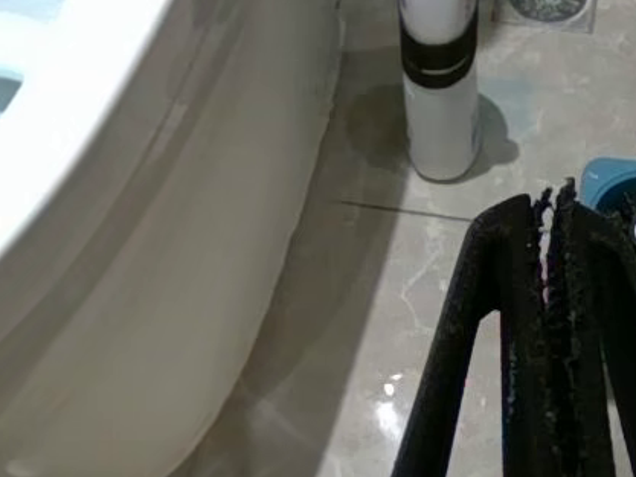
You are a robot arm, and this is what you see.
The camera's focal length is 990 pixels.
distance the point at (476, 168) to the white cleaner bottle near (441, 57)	16.7 centimeters
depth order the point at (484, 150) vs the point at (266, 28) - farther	the point at (484, 150)
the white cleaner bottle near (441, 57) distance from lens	74.1 centimeters
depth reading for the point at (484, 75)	94.1 centimeters
